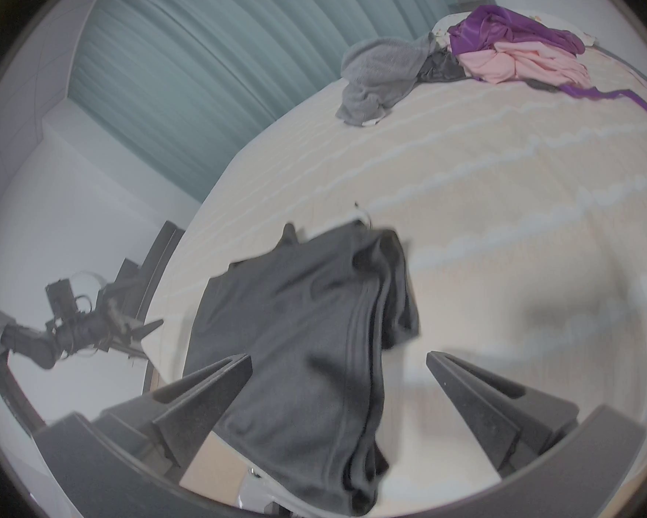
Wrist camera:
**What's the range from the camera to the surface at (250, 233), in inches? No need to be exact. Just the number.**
13

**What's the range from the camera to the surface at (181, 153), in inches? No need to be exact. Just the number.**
64

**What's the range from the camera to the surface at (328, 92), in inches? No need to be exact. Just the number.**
29

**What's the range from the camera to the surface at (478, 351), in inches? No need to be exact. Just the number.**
3

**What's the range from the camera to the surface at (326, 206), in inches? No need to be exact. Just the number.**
9

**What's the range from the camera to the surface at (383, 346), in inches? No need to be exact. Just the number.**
4

